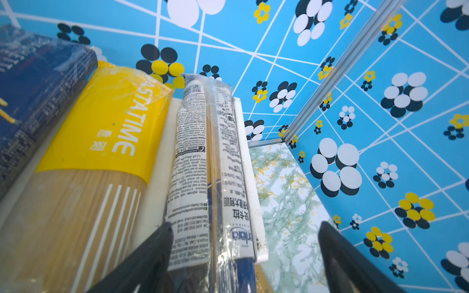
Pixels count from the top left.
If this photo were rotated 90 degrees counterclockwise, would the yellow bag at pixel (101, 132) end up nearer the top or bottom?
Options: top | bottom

bottom

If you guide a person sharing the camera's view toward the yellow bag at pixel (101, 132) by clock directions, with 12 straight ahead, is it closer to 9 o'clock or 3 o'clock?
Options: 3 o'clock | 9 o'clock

9 o'clock

